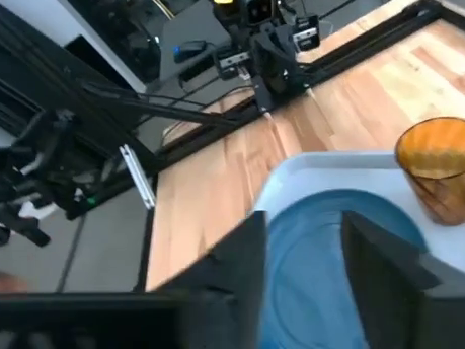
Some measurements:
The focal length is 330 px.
Q1. how much do we shift the wrist sideways to center the fingers on the amber cup at (443, 144)
a) 18.9 cm right
b) 18.9 cm left
A1. a

Q2. What's the approach distance from the fingertips to the amber cup at (443, 144)?
a) 14.8 cm
b) 28.2 cm
A2. b

